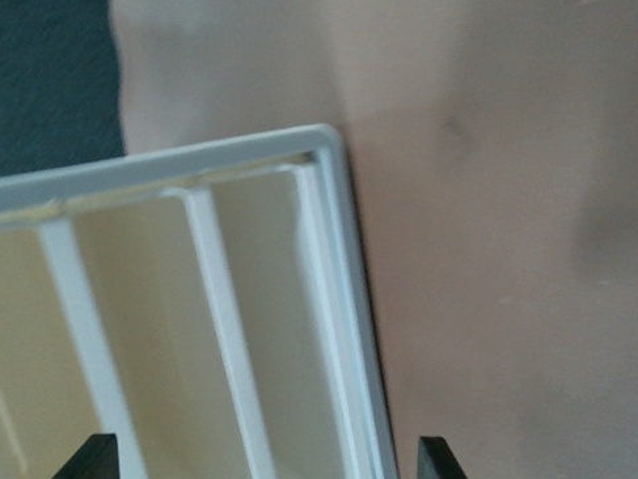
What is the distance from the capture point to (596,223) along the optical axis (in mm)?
186

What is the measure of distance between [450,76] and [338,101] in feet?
0.26

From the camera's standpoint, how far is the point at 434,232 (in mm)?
252

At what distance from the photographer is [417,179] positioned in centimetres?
25.4

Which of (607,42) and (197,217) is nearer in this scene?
(607,42)

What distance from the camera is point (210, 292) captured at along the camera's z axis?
10.16 inches

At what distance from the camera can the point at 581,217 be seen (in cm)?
19.1

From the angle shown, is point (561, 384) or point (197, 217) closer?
point (561, 384)

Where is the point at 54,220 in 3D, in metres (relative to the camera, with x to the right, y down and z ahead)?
(-0.111, -0.008, 0.209)

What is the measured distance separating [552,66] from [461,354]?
0.450 feet

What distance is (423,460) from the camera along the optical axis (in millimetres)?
138

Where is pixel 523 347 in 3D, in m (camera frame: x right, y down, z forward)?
(0.090, 0.048, 0.223)

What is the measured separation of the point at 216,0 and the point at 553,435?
1.146 feet

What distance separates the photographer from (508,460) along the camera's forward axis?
0.24 m

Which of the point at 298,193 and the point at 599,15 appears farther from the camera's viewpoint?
the point at 298,193

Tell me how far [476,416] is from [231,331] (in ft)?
0.44

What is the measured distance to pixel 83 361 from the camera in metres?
0.22
